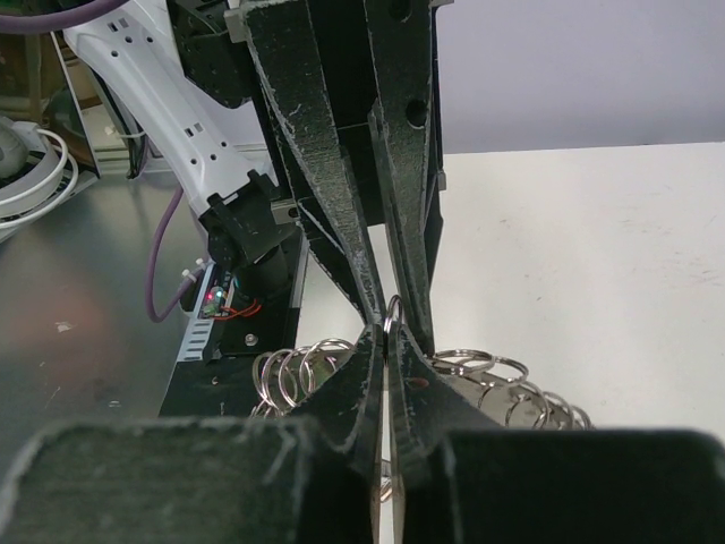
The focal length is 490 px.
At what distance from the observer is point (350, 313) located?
557 millimetres

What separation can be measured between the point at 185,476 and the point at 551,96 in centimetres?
79.6

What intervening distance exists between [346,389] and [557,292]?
1.660 feet

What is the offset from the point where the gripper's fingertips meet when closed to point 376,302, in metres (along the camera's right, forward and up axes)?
(-0.003, 0.021, 0.009)

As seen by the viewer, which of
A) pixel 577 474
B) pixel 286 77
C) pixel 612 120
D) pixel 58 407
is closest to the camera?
pixel 577 474

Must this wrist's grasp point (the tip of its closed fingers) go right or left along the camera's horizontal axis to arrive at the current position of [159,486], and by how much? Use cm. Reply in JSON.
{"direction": "left", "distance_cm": 2.1}

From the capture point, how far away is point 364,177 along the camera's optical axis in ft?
0.60

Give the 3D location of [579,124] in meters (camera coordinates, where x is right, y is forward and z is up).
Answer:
(0.341, 0.748, 0.232)

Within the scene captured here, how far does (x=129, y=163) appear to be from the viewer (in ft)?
2.57

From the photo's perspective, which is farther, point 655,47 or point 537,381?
point 655,47

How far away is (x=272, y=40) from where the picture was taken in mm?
161

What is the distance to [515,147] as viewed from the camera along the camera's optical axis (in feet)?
2.57

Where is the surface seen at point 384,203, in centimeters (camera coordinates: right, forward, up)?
(0.8, 18.1, 2.5)

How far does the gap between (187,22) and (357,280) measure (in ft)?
0.73

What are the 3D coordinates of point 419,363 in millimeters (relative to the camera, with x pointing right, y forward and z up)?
(13, 108, -20)

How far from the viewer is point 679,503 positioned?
2.9 cm

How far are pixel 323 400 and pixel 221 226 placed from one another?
426 mm

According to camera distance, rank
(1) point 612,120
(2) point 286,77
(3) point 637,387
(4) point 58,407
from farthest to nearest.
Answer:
(1) point 612,120 > (4) point 58,407 > (3) point 637,387 > (2) point 286,77

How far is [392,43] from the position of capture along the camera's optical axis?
0.17 meters

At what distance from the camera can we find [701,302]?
514 mm

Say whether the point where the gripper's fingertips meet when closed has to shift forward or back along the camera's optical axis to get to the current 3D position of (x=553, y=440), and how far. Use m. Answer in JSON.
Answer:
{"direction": "back", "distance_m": 0.117}

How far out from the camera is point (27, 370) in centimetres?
55.4

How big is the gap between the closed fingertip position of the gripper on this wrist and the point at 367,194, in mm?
62

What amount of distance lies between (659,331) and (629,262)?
0.332 ft

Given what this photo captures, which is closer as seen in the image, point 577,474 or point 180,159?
point 577,474

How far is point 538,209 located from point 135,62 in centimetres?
48.9
